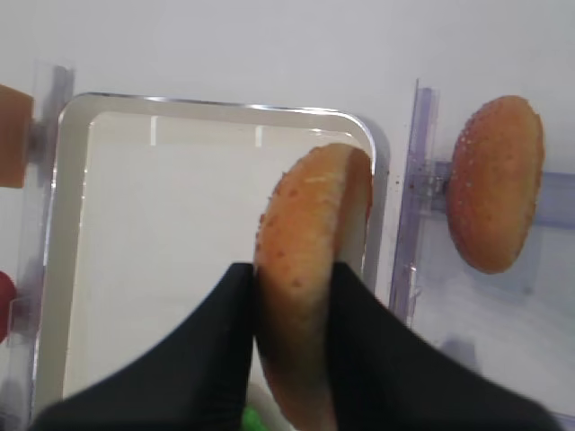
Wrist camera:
The horizontal direction the seeded bun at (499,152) must move in the image to reach the tray at (164,183) is left.
Camera depth of the tray at (164,183) relative to the seeded bun: farther.
